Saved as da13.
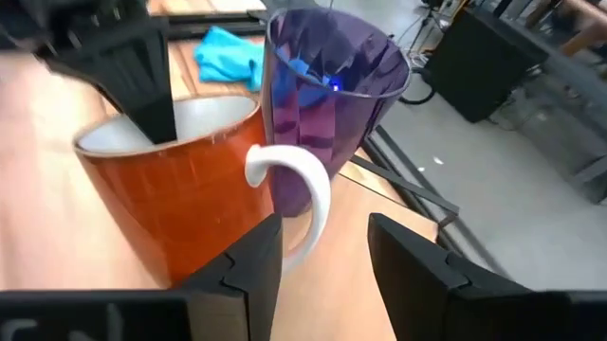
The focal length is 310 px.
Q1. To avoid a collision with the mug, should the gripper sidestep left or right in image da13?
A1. right

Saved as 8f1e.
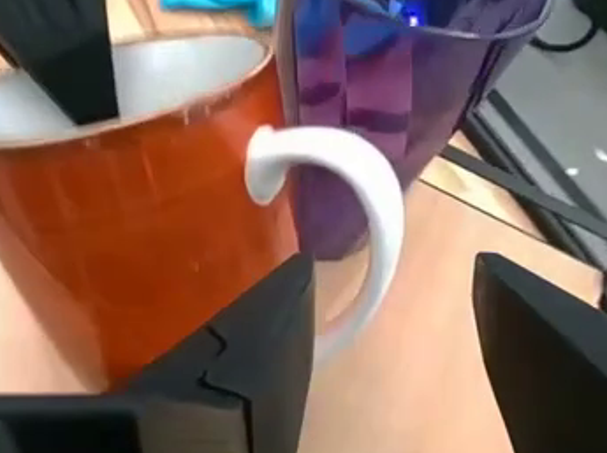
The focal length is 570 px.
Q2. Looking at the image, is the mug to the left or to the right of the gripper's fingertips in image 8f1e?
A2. left

